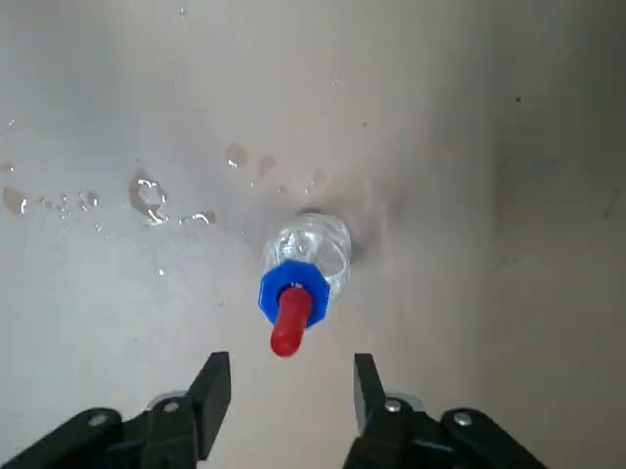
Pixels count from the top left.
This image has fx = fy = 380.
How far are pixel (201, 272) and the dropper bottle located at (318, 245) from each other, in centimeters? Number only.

12.7

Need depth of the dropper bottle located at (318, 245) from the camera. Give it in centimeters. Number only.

22.2

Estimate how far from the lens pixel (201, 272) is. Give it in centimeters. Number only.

30.5

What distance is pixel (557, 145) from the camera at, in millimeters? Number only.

256

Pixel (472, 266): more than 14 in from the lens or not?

No

